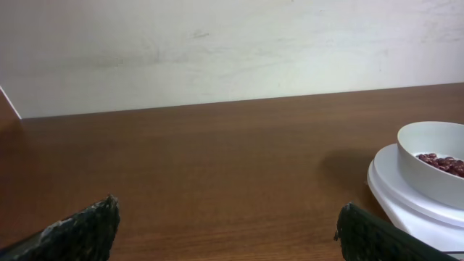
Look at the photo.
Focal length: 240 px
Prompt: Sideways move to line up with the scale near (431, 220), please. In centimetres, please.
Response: That's 20.9 centimetres right.

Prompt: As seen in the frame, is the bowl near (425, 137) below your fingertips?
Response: No.

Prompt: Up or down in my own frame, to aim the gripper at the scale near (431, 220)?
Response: You'd move down.

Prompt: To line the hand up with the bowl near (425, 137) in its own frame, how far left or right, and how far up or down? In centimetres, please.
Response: Shift 25.4 centimetres right and 7.0 centimetres down.

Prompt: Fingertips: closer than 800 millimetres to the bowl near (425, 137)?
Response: yes

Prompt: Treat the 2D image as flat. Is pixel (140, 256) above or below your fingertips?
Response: In the 2D image, pixel (140, 256) is below the fingertips.

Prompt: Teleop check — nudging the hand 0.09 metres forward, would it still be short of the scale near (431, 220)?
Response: yes

